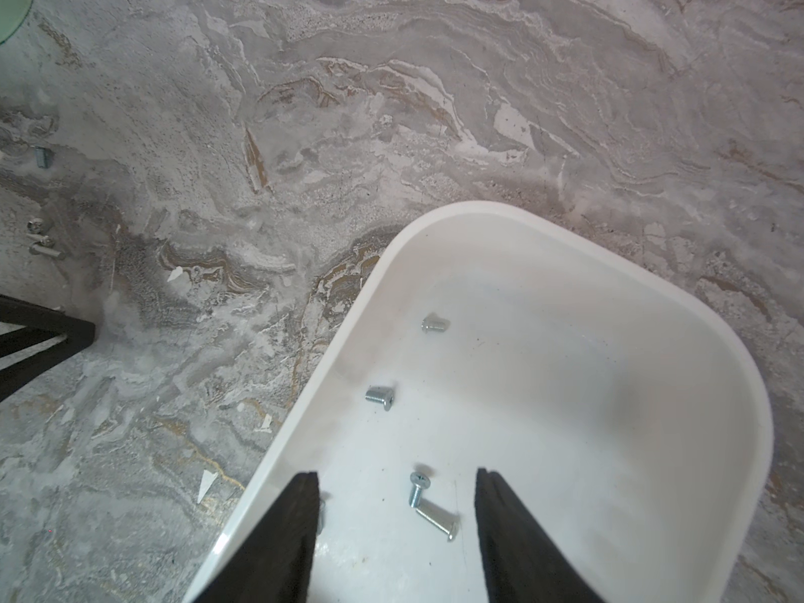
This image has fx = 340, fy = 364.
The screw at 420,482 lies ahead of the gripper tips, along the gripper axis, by 64 millimeters.
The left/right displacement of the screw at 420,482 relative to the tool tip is 11 millimeters right.
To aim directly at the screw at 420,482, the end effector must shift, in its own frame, down.
